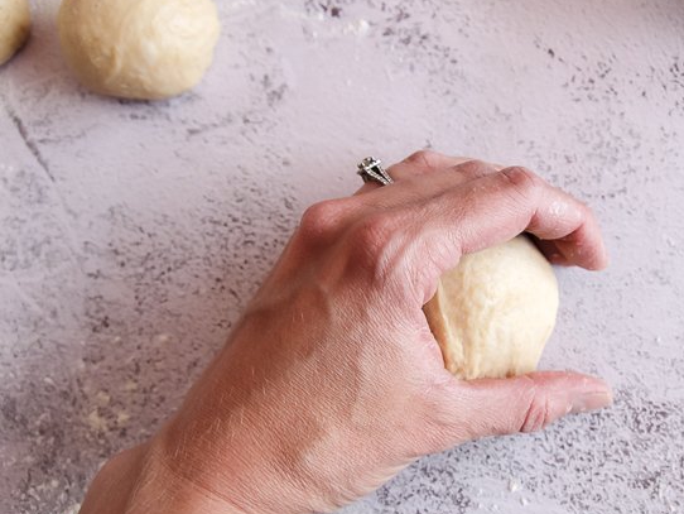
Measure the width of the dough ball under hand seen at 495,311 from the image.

about 53 mm

